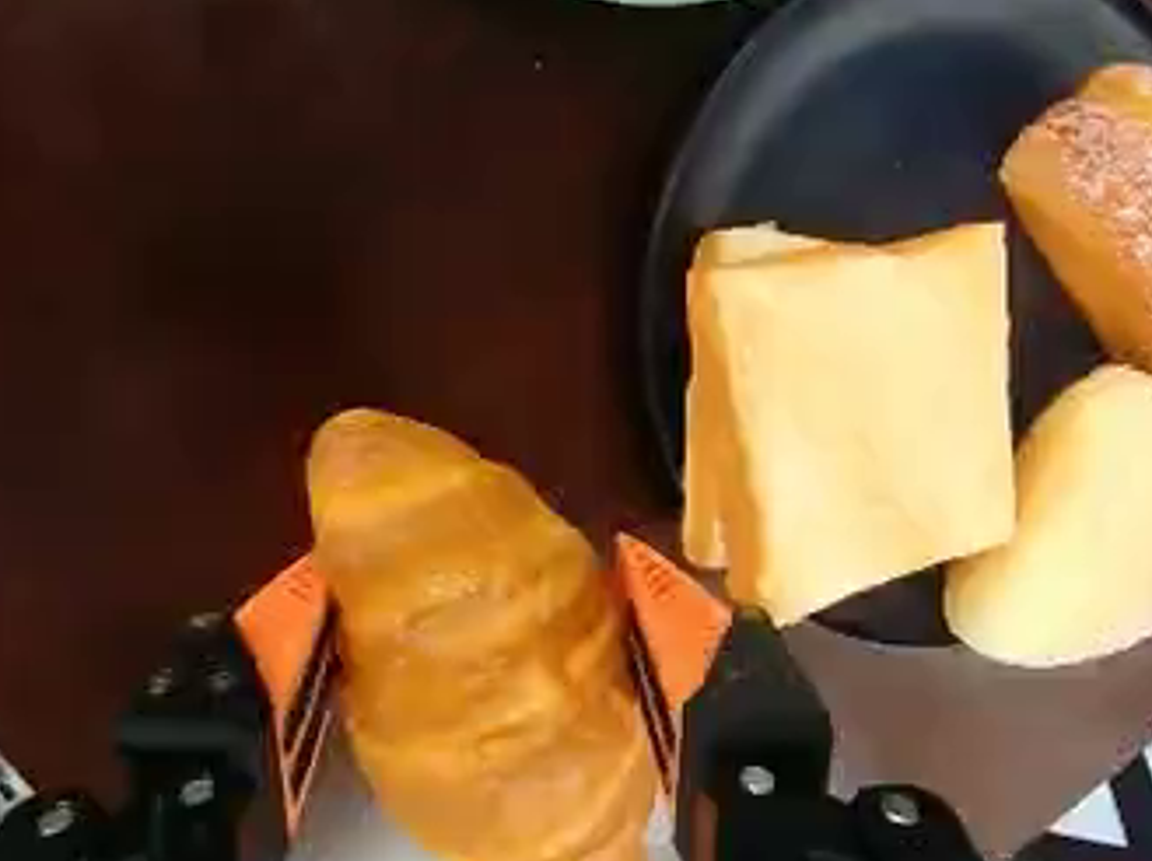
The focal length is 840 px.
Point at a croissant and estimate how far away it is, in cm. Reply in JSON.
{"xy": [488, 680], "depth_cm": 15.9}
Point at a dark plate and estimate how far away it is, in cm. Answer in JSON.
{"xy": [866, 113], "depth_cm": 29.2}
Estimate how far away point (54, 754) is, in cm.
26.5
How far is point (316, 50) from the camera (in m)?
0.254
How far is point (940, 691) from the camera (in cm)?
34.1
